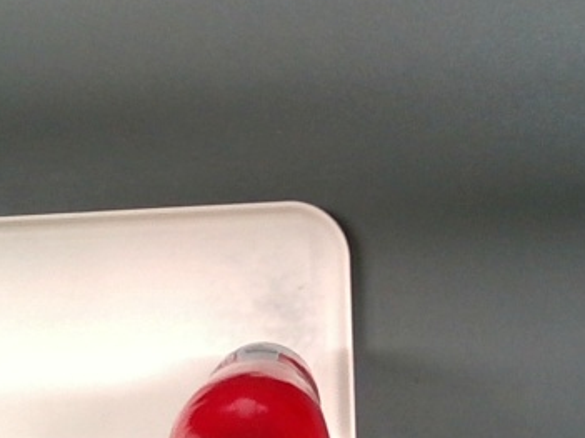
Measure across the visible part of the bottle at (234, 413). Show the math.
Real size ≈ 4.0 cm
Edge pixels: (183, 411), (324, 418)
Size in the image = sqrt((324 - 183)^2 + (418 - 411)^2) = 141 px
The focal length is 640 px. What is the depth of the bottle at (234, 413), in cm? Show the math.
Distance = focal length * real size / size in the image = 640 * 4.0 / 141 = 18.2 cm
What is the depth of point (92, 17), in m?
0.397
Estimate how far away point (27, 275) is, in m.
0.403
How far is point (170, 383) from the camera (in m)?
0.395
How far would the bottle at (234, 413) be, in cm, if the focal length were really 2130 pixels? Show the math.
Distance = focal length * real size / size in the image = 2130 * 4.0 / 141 = 60.4 cm
